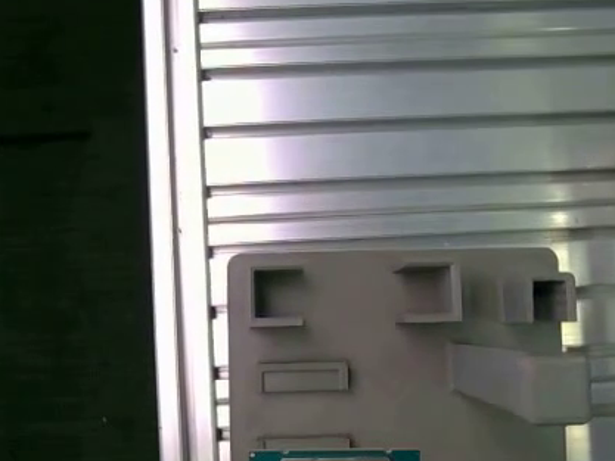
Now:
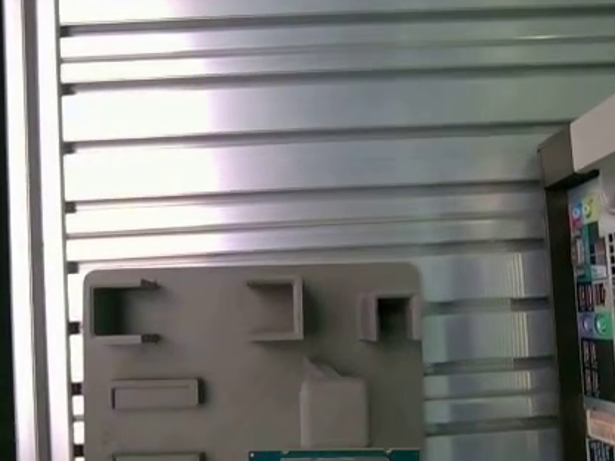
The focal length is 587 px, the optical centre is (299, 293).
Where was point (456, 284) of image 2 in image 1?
[591, 270]
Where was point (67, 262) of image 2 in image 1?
[208, 247]
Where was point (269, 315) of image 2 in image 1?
[411, 299]
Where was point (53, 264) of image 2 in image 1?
[193, 248]
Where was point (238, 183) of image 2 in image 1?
[375, 169]
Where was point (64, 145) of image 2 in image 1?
[203, 130]
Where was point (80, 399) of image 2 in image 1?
[224, 383]
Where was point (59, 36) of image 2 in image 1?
[198, 21]
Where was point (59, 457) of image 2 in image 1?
[203, 441]
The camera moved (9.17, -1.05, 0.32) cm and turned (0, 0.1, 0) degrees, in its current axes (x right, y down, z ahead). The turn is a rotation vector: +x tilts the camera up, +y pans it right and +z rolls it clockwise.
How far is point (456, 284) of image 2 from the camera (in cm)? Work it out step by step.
In image 1: (591, 270)
Lens distortion: small
Corrected for the turn = (591, 270) rotated by (0, -0.1, 0) degrees = (590, 270)
Disparity in x = 590 - 456 = 134 px
Pixels from centre = 590 - 299 = 291 px
Depth = (focal length * move right - pixels from centre * move ahead) / disparity = (587 * 9.17 - 291 * 0.32) / 134 = (5382.79 - 93.12) / 134 = 5289.67 / 134 = 39.5 cm
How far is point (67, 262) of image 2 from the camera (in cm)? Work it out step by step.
In image 1: (208, 247)
Lens distortion: small
Corrected for the turn = (208, 247) rotated by (0, -0.1, 0) degrees = (207, 247)
Disparity in x = 207 - 67 = 140 px
Pixels from centre = 207 - 299 = -92 px
Depth = (focal length * move right - pixels from centre * move ahead) / disparity = (587 * 9.17 - (-92) * 0.32) / 140 = (5382.79 - (-29.44)) / 140 = 5412.23 / 140 = 38.7 cm
